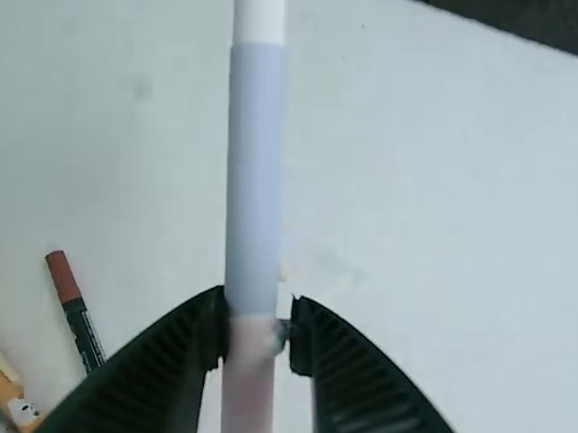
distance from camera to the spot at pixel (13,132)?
The range from the camera to the spot at pixel (13,132) is 27.1 centimetres.

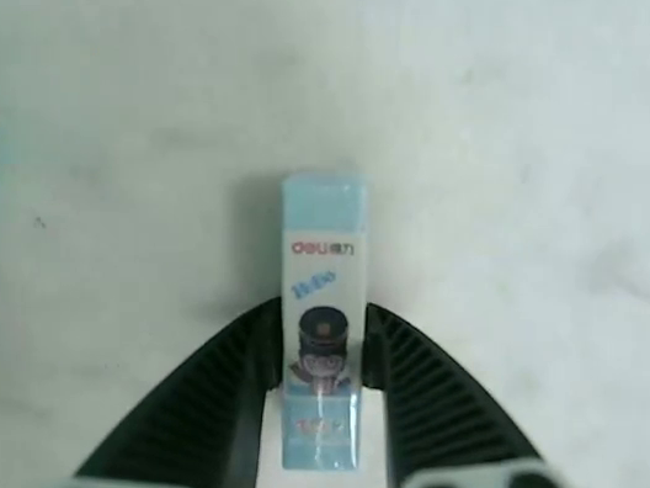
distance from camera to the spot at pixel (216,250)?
The range from the camera to the spot at pixel (216,250) is 14.8 centimetres.

